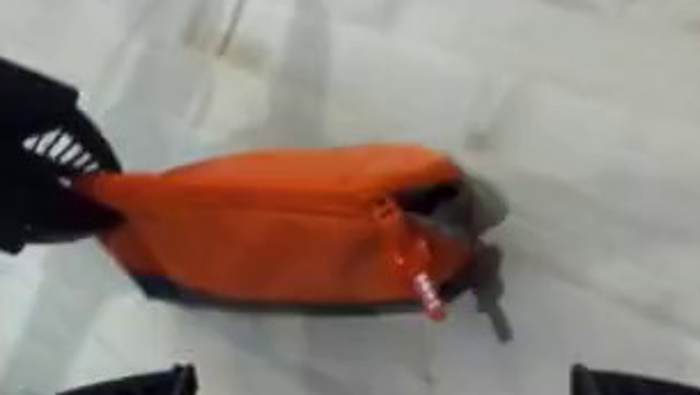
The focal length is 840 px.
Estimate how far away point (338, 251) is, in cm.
39.7
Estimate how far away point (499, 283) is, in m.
0.430
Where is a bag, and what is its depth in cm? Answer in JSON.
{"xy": [317, 230], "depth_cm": 39.0}
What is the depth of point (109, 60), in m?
0.594
